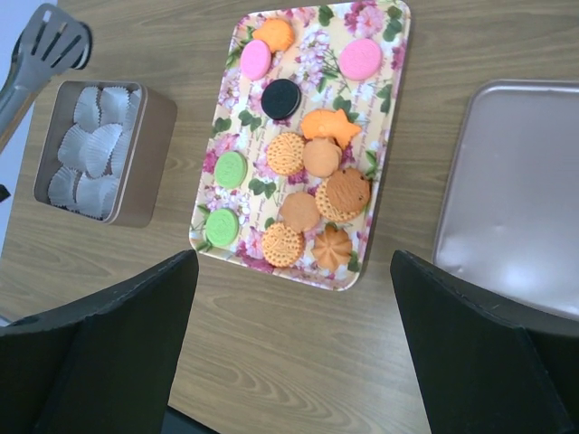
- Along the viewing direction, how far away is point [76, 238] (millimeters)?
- 542 mm.
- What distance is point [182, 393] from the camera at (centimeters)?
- 42.2 cm.
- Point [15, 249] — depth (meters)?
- 0.611 m.
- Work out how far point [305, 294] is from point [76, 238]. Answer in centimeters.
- 39.1 cm.
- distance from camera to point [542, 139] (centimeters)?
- 29.4 cm.
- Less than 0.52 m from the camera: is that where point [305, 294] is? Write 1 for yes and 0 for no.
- 1
